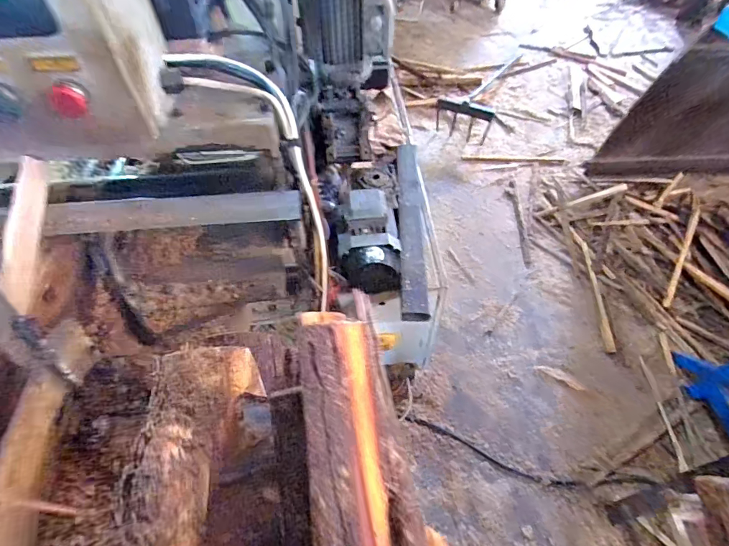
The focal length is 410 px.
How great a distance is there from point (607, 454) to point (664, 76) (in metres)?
1.776

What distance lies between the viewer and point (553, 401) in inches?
54.48

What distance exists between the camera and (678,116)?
1.896 m

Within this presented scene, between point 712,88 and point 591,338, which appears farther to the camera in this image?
point 712,88

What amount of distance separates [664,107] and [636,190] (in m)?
0.487

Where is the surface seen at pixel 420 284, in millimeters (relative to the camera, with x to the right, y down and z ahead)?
(120, 24, 876)

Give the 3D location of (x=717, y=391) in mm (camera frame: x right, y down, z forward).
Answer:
(1120, 375, 1306)

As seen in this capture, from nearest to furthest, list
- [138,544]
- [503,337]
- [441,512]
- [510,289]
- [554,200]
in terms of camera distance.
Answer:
[138,544] < [441,512] < [503,337] < [510,289] < [554,200]

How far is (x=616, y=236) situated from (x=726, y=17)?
0.921 m

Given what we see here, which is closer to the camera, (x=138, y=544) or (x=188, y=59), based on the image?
(x=138, y=544)

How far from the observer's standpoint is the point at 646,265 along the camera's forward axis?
5.898 feet

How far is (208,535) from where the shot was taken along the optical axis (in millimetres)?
343

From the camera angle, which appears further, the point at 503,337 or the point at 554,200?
the point at 554,200

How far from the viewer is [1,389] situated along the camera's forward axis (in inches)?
18.70

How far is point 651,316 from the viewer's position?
1625 millimetres

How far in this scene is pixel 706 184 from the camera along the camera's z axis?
2270 mm

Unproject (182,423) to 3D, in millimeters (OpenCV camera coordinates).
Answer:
(-169, 140, 378)

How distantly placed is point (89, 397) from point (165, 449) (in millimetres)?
229

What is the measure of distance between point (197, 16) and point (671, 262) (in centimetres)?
198.9

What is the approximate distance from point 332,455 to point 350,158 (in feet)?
2.926

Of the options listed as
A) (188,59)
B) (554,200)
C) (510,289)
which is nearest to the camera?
(188,59)

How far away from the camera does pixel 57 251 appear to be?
68.5 cm

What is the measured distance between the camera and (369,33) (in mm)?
915
